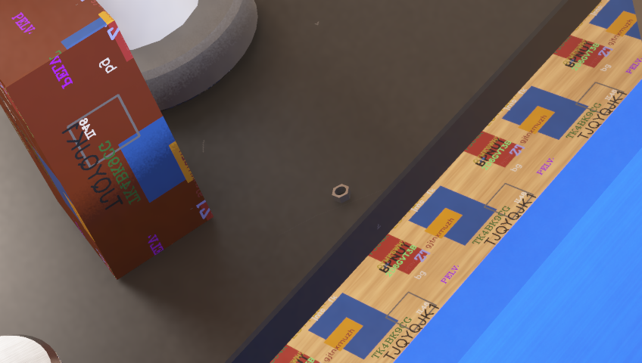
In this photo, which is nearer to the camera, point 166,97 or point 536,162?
point 166,97

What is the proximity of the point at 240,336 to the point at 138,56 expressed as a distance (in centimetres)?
23.4

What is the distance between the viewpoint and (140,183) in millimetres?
979

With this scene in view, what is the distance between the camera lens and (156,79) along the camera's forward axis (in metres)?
1.08

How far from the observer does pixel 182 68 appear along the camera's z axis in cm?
108.3

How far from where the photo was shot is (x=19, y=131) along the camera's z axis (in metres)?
1.01

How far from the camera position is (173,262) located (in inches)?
39.59

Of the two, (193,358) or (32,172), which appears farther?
(32,172)

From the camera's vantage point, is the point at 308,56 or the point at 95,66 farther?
the point at 308,56

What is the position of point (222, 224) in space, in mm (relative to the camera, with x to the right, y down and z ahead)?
(-59, 26, 1015)

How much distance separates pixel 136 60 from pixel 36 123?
18.0 cm

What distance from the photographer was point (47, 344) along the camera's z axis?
37.16 inches

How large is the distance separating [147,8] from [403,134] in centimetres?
18.9

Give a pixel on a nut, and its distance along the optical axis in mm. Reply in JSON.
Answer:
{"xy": [339, 190], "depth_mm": 1002}

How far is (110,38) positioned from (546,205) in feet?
1.24

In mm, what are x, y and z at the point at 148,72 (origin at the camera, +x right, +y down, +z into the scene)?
(-109, -69, 1082)

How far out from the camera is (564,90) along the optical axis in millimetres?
2055

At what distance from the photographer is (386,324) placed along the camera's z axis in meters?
1.88
